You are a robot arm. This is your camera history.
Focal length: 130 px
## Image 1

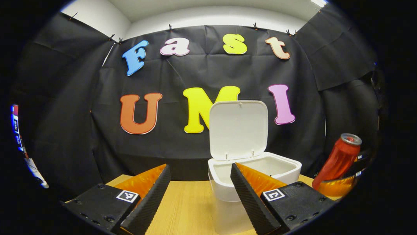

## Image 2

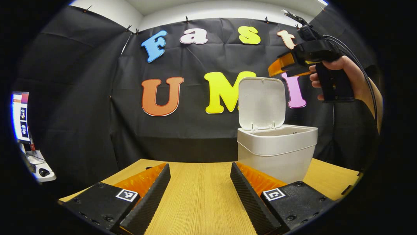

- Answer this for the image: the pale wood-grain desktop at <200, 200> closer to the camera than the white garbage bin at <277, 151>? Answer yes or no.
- no
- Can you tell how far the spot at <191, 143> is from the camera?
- around 28.7 inches
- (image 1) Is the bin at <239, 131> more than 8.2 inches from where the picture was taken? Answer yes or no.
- yes
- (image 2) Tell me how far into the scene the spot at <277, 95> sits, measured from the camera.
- around 14.7 inches
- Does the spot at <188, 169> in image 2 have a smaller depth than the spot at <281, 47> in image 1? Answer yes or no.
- yes
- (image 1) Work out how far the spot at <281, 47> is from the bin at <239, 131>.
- around 38.1 inches
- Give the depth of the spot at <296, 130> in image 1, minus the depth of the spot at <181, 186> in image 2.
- 11.0 inches
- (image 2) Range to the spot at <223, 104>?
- around 29.2 inches
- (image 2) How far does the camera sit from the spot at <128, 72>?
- around 28.2 inches
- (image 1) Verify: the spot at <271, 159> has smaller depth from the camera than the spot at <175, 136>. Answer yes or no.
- yes
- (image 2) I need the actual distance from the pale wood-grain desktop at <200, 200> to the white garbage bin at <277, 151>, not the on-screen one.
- around 11.5 inches
